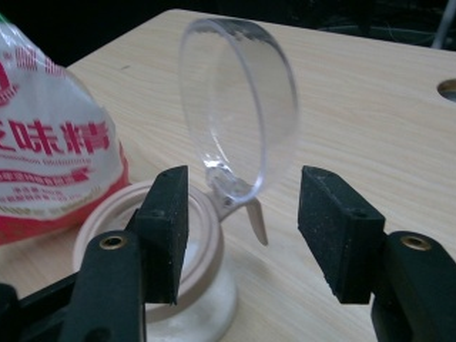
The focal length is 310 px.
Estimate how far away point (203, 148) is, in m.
0.173
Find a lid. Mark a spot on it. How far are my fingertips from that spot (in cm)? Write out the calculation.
Where the fingertips would meet: pixel (242, 188), depth ≈ 11.2 cm
Lid: pixel (237, 87), depth ≈ 16.0 cm
Ahead = object depth - fingertip depth = 16.0 - 11.2 = 4.8 cm
Right of the fingertips ≈ 0.1 cm
Down from the fingertips ≈ -4.9 cm
Straight-line distance = sqrt(ahead^2 + right^2 + down^2) = sqrt(4.8^2 + 0.1^2 + (-4.9)^2) = 6.9 cm
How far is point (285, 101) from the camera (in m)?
0.108
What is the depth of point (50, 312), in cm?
6.2
